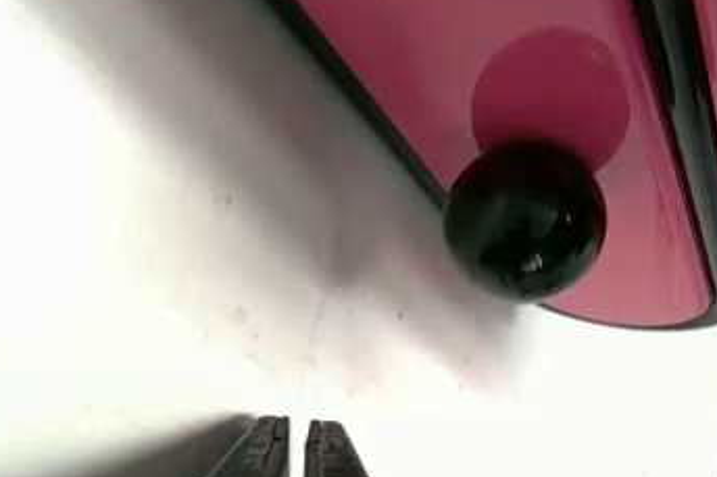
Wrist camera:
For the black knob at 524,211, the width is 2.8 centimeters.
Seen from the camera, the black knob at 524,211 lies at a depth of 14.0 centimeters.
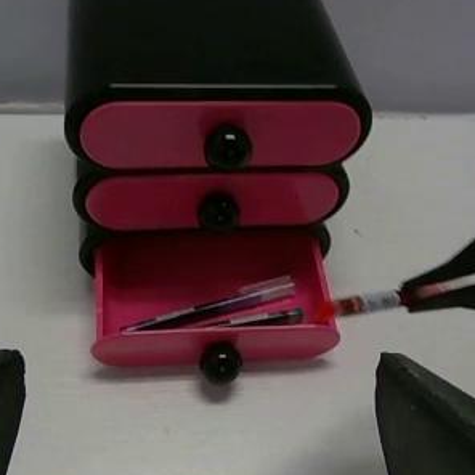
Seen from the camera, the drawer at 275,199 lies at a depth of 44.5 centimeters.
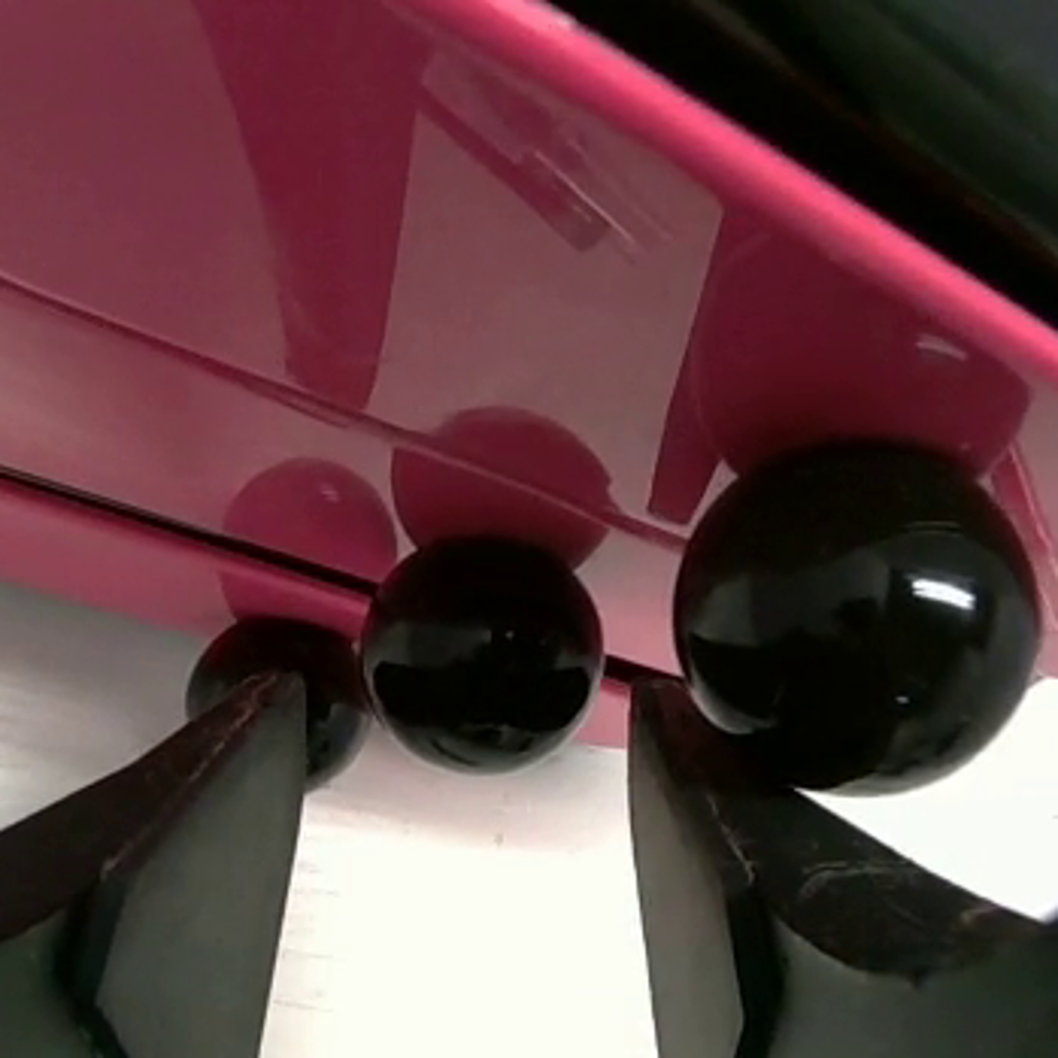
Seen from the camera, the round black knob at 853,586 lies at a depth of 9.1 centimeters.
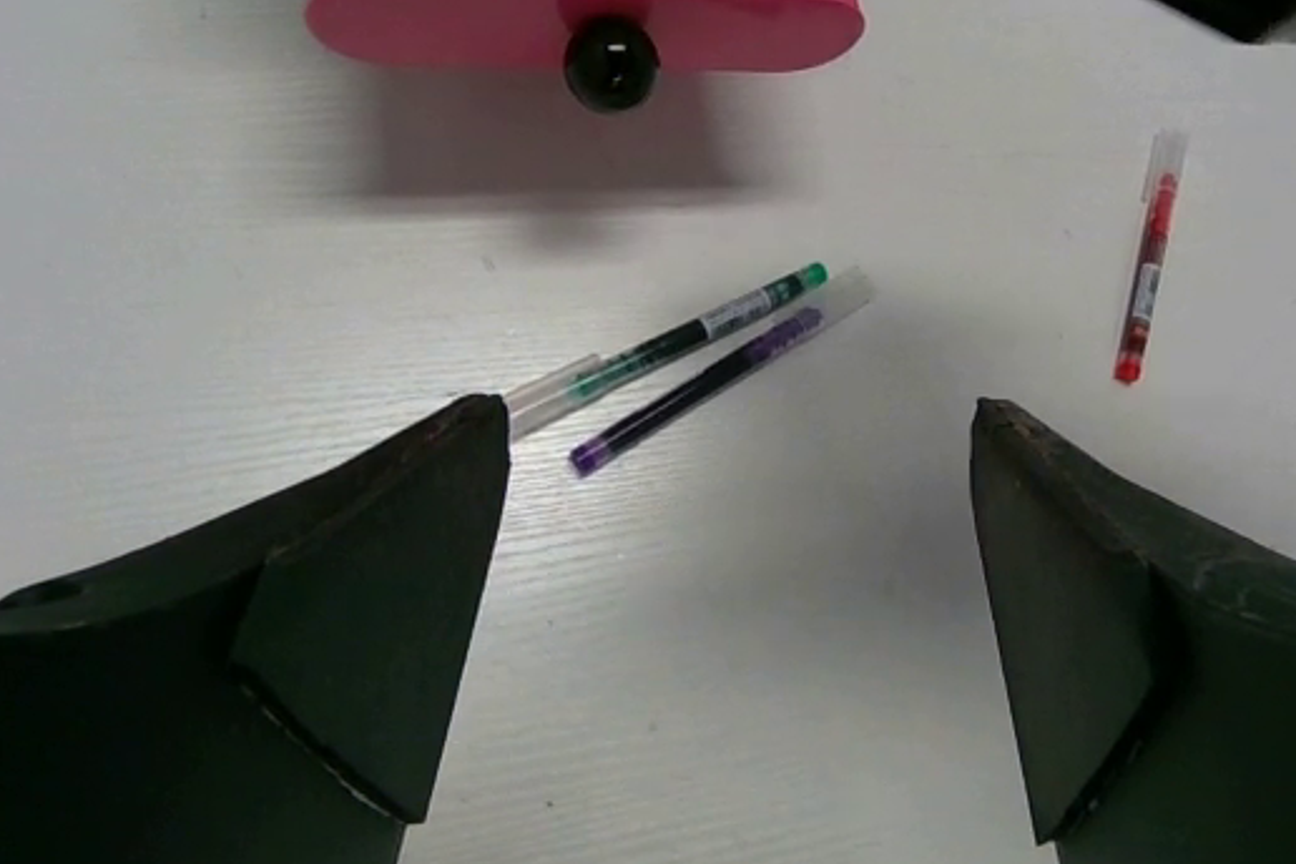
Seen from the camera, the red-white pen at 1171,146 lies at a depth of 49.3 centimeters.
